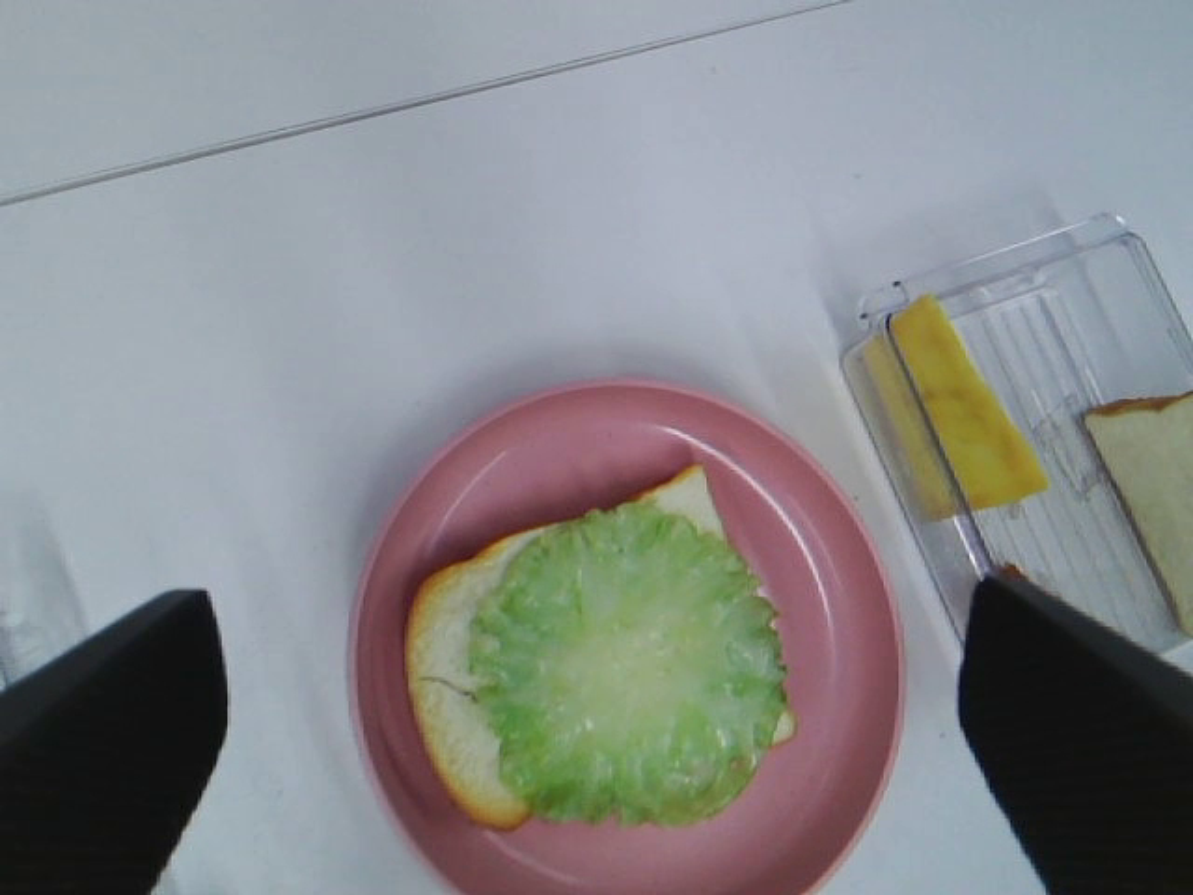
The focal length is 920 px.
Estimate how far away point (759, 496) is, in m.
0.38
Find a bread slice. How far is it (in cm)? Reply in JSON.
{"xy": [461, 744], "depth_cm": 32.6}
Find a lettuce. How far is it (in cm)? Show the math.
Location: (627, 660)
Edges: (596, 512), (658, 822)
Size in the image = √((658 − 596)² + (822 − 512)²) = 316 px
True size ≈ 11.2 cm
Distance = focal length × true size ÷ size in the image = 920 × 11.2 ÷ 316 = 32.6 cm
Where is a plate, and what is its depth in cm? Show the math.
Location: (573, 448)
Edges: (355, 637), (899, 637)
Size in the image = 899 − 355 = 544 px
True size ≈ 20.6 cm
Distance = focal length × true size ÷ size in the image = 920 × 20.6 ÷ 544 = 34.8 cm
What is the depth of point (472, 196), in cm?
39.2
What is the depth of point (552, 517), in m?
0.37
